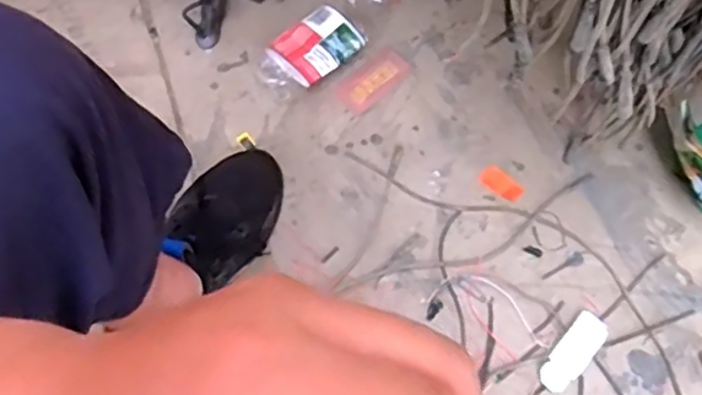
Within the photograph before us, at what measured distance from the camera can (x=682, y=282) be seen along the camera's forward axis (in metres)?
0.77

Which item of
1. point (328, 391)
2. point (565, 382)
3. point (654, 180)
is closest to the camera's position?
point (328, 391)

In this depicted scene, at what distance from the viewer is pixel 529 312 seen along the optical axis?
756 mm

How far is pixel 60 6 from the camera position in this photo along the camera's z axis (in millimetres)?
870

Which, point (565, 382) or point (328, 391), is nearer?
point (328, 391)

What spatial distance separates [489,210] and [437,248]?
76 millimetres

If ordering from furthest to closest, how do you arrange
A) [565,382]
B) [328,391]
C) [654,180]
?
[654,180] > [565,382] > [328,391]

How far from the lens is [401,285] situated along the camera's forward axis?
0.76 m

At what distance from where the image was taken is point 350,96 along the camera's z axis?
828 millimetres

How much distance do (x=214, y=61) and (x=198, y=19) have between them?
5.6 cm

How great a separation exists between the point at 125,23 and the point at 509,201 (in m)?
0.52

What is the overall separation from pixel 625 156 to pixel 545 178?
3.97 inches

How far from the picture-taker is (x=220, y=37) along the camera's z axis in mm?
854

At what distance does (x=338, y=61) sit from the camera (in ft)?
2.64

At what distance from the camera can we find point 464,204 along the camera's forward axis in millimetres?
795

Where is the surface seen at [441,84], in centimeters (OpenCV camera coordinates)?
(11.0, -13.8, 84.8)

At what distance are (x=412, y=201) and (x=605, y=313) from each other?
0.24 metres

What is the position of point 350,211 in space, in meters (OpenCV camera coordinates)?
(-0.001, 0.016, 0.802)

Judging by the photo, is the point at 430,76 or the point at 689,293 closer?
the point at 689,293

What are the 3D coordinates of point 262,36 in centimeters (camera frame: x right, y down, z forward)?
(-11.1, -20.2, 87.1)

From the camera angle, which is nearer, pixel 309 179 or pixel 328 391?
pixel 328 391

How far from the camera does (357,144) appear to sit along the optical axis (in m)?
0.81

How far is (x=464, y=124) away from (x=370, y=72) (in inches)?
5.07
